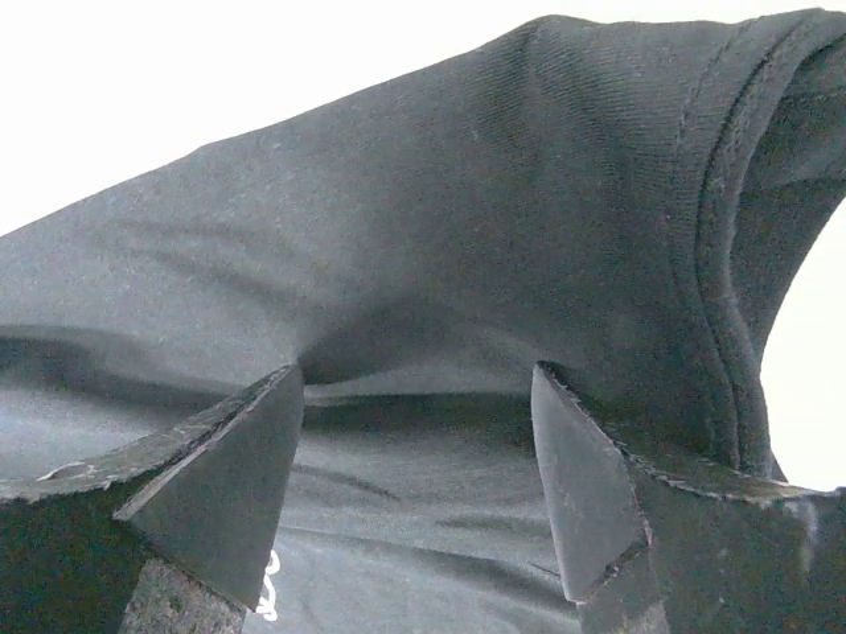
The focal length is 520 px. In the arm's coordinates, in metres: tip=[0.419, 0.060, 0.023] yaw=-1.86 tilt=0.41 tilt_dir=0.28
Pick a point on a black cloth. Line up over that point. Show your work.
Black cloth: pixel (598, 198)
Going straight down, the gripper lands at: (419, 369)
Offset right in the image ≈ 0.042 m
Offset up in the image ≈ 0.057 m
Image right, in the arm's axes = (cos(yaw), sin(yaw)) = (cos(-1.86), sin(-1.86)) = (-0.285, -0.958)
Image up, in the arm's axes = (-sin(yaw), cos(yaw)) = (0.958, -0.285)
Move = offset right × image right + offset up × image up = 0.042 × (-0.285, -0.958) + 0.057 × (0.958, -0.285) = (0.043, -0.056) m
Target = tip + move = (0.419, 0.060) + (0.043, -0.056) = (0.462, 0.004) m
Distance to move = √(0.043² + (-0.056)²) = 0.071 m
Lined up to begin with (within 0.02 m)? 0.071 ≥ 0.02, so no
